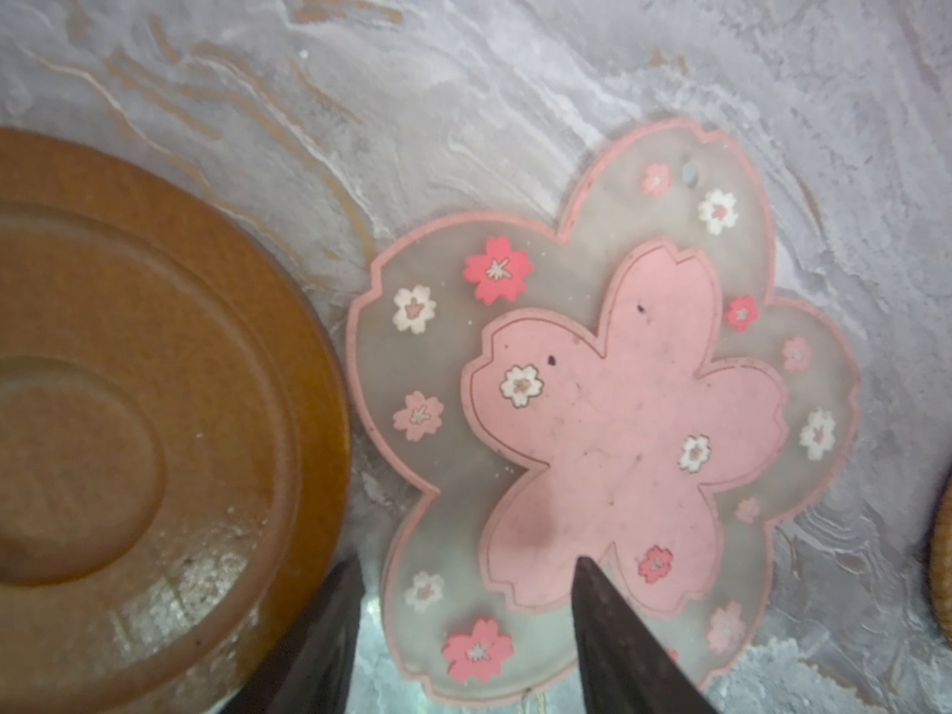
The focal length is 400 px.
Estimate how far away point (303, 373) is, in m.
0.080
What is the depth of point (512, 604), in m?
0.109
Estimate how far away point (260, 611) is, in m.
0.084
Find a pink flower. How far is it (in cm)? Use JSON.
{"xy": [611, 420], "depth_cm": 10.9}
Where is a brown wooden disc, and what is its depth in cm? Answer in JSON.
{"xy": [85, 420], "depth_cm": 7.5}
